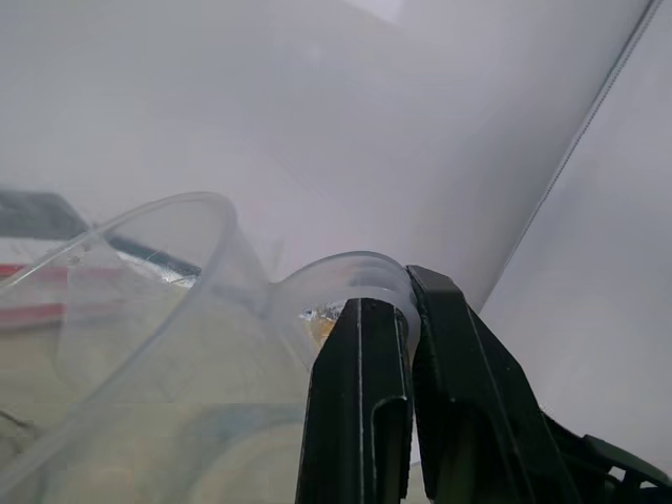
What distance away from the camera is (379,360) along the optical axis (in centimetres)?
6.6

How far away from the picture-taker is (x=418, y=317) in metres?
0.077

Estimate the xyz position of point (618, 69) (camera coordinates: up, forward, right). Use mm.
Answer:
(286, 634, 445)

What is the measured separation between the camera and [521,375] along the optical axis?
65 mm

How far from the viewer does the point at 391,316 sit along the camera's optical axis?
0.074 metres

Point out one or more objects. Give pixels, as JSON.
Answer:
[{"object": "clear plastic cup", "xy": [158, 347]}]

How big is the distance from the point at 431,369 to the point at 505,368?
0.039 ft

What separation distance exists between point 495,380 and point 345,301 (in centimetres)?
2.9

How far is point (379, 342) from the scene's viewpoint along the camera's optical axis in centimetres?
6.9

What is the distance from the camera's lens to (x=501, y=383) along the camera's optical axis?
6.4 centimetres

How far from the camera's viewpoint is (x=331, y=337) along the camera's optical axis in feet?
0.234

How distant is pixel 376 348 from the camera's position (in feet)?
0.222

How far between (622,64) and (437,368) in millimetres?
776

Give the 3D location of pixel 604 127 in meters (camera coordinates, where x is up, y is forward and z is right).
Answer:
(0.198, 0.640, 0.426)
